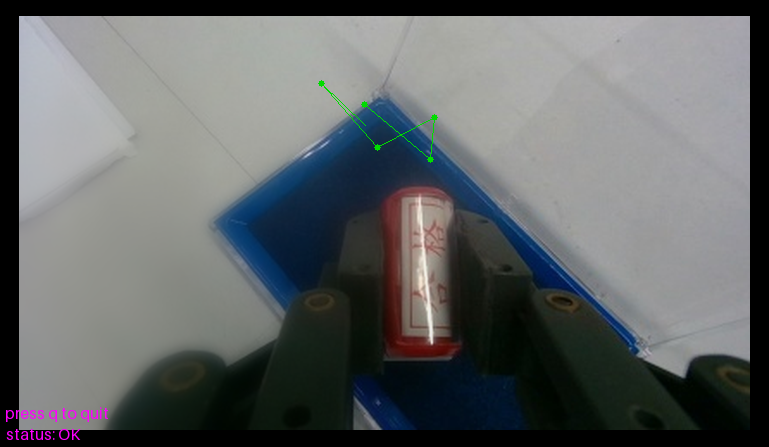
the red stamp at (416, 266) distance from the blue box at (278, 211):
0.069 metres
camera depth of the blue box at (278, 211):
0.137 metres
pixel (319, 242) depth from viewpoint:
0.135 metres
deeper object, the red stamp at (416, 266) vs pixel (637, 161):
pixel (637, 161)
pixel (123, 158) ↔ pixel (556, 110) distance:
0.192 metres
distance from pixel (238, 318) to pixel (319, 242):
0.043 metres
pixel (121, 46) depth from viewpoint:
0.174 metres
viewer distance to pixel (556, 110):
0.172 metres
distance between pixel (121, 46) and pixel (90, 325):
0.127 metres
